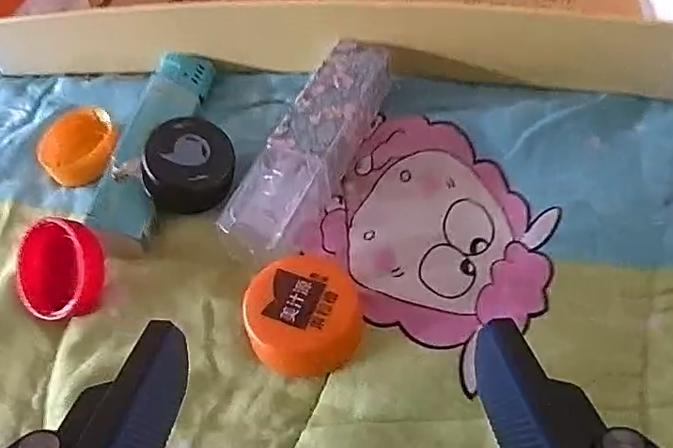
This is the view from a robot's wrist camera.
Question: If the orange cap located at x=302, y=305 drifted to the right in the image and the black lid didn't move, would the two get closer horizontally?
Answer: No.

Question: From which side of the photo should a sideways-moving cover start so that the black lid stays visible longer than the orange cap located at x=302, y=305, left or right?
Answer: Right.

